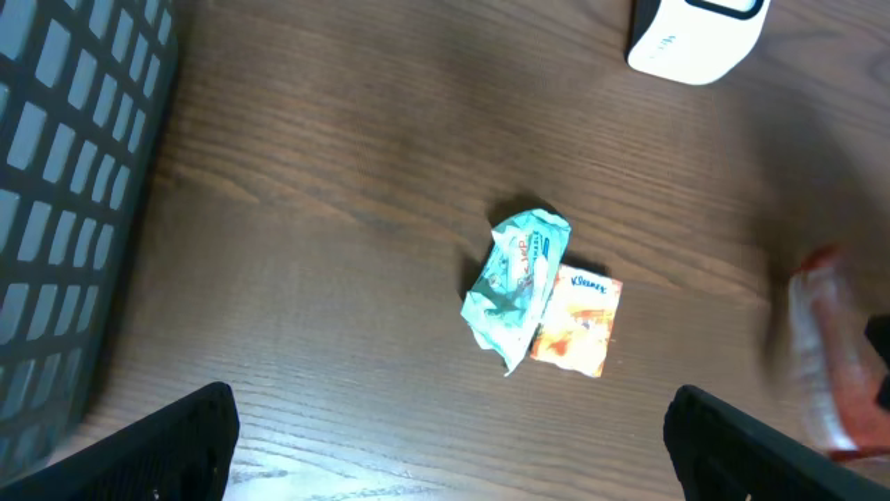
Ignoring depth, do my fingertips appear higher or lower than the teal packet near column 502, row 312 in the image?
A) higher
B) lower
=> B) lower
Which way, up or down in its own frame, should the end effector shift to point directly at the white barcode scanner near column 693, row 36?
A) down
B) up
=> B) up
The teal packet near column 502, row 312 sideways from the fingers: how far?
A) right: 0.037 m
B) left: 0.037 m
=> A) right: 0.037 m
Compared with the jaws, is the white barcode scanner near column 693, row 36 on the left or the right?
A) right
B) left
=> A) right
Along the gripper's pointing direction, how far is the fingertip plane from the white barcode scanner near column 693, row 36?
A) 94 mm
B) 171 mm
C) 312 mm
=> C) 312 mm
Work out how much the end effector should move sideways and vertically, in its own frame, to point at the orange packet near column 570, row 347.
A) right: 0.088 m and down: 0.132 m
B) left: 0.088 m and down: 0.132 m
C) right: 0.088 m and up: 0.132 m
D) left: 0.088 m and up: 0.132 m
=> A) right: 0.088 m and down: 0.132 m
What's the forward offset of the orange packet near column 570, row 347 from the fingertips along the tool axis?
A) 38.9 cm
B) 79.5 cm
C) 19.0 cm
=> C) 19.0 cm
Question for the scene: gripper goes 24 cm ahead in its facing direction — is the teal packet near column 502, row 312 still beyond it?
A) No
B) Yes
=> A) No
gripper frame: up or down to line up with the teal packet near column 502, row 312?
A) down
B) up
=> A) down
